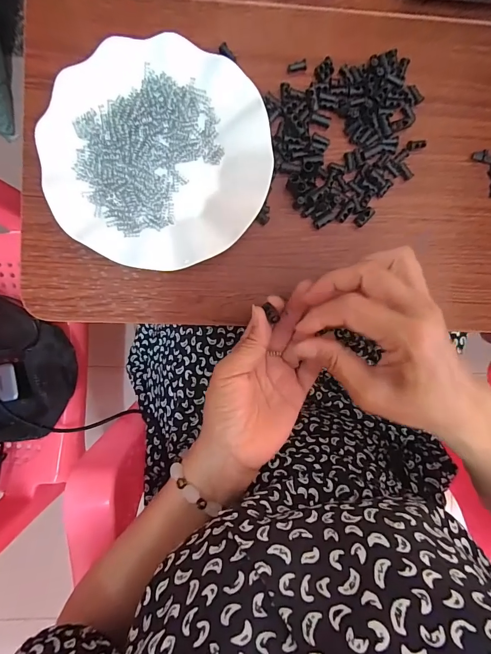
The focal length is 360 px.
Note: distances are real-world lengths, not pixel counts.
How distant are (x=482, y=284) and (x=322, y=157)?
19.4 cm

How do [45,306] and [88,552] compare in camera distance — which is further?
[88,552]

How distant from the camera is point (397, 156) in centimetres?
32.6

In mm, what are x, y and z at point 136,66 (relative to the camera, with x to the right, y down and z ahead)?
(-92, -218, 298)

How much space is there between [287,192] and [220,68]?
11.4cm

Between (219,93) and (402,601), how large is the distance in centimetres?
37.1

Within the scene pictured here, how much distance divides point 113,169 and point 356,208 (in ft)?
0.708

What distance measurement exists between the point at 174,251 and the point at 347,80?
8.66 inches

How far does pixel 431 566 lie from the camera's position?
190mm

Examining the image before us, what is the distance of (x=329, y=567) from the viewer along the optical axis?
195 millimetres

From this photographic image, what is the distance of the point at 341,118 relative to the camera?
12.77 inches

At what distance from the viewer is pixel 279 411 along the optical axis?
0.286 meters

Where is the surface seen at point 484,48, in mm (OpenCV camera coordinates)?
(227, -266, 340)

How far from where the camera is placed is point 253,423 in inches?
10.59

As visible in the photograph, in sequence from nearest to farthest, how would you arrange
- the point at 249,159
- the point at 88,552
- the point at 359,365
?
the point at 359,365, the point at 249,159, the point at 88,552

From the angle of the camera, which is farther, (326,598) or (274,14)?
(274,14)

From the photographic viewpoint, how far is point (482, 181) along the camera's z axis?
0.337m

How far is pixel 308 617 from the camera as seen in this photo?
0.589 feet

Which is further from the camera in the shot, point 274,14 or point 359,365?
point 274,14

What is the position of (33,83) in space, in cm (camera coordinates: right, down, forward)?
(-18.4, -21.1, 30.9)

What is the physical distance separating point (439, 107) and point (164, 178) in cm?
26.5

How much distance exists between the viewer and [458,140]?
33.7 centimetres

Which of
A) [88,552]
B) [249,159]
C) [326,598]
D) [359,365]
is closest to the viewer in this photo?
[326,598]
